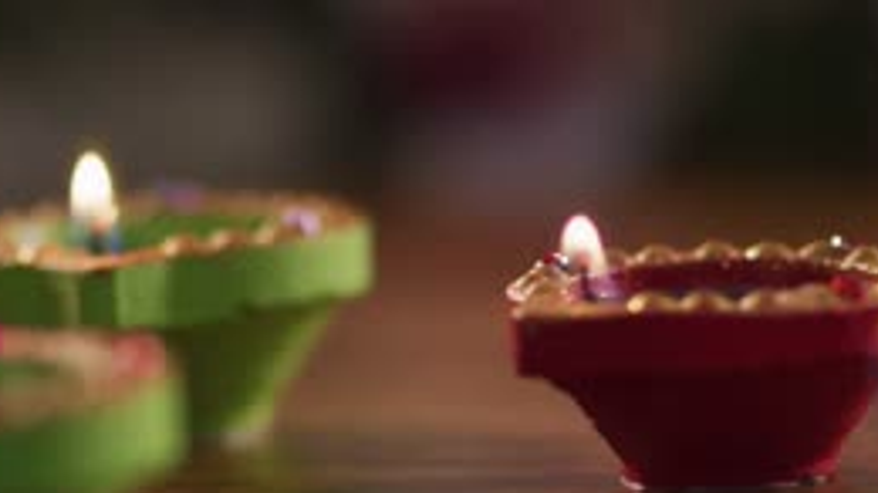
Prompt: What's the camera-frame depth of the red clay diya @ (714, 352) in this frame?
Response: about 70.2 centimeters

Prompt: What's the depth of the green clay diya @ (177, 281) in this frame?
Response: about 75.9 centimeters

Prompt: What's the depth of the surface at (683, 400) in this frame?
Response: about 71.0 centimeters

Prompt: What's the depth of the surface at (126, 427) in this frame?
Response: about 63.1 centimeters

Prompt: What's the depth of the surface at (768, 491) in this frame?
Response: about 73.4 centimeters

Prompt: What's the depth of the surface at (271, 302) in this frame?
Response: about 77.2 centimeters

